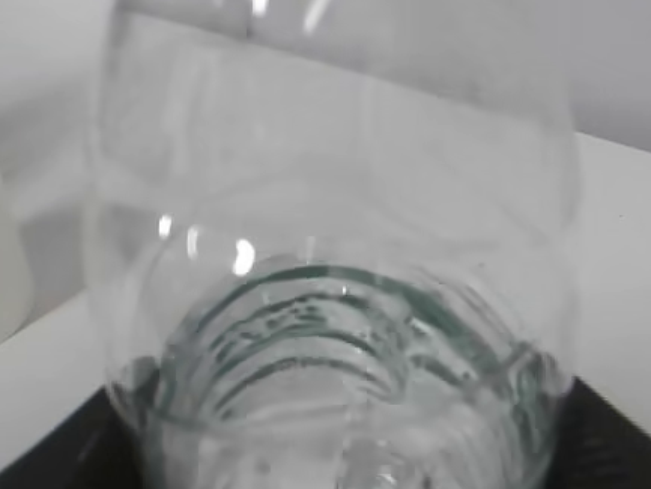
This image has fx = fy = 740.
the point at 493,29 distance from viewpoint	38.9 cm
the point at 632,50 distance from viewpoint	34.4 cm
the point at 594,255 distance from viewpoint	29.4 cm
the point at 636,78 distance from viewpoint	35.0 cm
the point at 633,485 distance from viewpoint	7.9 cm
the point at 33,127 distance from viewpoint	43.6 cm
